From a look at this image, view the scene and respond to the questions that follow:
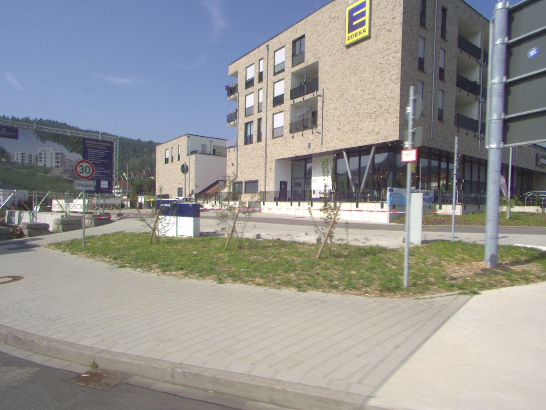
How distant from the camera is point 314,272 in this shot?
6.65 metres

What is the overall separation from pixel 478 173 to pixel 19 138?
37667mm

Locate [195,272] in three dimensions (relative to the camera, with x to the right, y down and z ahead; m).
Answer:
(-1.49, 1.27, 6.91)

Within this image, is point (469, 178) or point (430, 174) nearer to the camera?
point (430, 174)

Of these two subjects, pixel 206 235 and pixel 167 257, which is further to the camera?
pixel 206 235

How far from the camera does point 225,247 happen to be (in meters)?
9.86

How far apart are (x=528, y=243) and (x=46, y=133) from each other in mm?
22638

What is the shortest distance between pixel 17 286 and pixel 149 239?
576cm

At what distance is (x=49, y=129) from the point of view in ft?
64.6

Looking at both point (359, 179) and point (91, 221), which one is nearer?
point (91, 221)

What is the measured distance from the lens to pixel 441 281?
20.8 feet

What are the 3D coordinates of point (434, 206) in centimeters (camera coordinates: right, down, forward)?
(1112, 6, 2372)

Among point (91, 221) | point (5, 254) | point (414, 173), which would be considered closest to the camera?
point (414, 173)

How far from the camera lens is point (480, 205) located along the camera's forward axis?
23.6m

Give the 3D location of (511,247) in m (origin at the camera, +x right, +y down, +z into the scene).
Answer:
(7.16, 1.22, 10.20)

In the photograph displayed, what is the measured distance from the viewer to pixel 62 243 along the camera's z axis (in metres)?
12.8

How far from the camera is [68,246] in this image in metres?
12.0

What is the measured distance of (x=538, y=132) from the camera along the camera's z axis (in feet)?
22.9

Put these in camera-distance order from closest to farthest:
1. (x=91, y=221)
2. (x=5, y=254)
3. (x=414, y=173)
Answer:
(x=414, y=173) < (x=5, y=254) < (x=91, y=221)

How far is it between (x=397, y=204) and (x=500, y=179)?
14118 mm

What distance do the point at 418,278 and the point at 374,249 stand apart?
2515mm

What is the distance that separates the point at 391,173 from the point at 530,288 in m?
21.9

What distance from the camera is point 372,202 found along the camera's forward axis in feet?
77.1
